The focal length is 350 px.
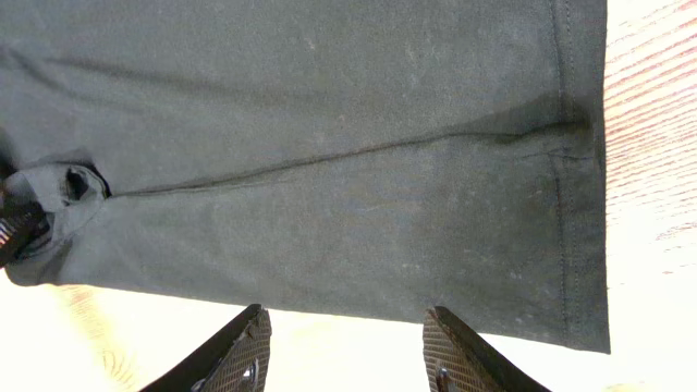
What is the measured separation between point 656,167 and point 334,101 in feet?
0.53

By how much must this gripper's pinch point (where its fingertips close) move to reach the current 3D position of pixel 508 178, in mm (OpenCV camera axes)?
(86, -44, 91)

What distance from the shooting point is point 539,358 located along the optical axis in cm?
21.4

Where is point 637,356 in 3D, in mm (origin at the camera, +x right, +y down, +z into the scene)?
(158, 88, 190)

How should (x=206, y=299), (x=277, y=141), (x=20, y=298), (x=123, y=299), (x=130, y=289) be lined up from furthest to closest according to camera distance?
(x=20, y=298) → (x=123, y=299) → (x=130, y=289) → (x=206, y=299) → (x=277, y=141)

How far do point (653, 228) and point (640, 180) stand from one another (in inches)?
0.99

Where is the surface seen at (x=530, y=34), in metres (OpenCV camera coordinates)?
(0.085, -0.073, 0.160)

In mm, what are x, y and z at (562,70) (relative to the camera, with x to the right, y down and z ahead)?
(99, -57, 160)

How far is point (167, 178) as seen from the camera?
0.995 feet

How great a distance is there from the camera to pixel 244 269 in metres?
0.30

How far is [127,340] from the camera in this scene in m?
0.44

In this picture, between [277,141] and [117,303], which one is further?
[117,303]

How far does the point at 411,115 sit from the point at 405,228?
0.07 meters

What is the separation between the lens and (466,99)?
0.594 ft

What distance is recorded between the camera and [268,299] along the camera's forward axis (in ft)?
0.98

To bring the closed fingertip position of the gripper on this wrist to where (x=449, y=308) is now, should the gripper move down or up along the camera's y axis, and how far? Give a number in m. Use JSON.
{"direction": "down", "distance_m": 0.039}

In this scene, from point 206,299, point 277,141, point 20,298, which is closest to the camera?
point 277,141

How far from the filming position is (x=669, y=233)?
0.542ft

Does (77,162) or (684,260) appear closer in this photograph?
(684,260)

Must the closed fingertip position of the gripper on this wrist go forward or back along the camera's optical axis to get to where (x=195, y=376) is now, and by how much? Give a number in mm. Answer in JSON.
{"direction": "back", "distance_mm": 37}

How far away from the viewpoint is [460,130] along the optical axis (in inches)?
7.38

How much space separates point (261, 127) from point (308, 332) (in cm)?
17.1

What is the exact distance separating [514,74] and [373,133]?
0.260 feet

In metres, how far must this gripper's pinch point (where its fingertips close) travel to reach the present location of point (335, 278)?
0.17

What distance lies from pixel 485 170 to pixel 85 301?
517 millimetres

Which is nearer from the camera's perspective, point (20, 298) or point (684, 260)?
point (684, 260)

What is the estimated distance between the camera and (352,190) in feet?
0.74
